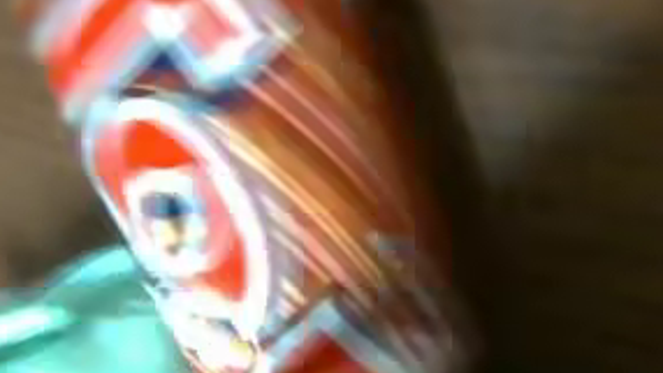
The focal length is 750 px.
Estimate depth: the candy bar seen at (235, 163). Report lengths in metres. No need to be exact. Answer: 0.08 m.
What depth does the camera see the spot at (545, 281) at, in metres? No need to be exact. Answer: 0.09 m.
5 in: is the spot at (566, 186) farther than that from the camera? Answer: No.
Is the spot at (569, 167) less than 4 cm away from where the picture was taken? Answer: No.
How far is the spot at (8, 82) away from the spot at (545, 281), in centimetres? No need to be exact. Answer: 10 cm.
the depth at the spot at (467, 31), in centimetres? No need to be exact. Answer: 9 cm.
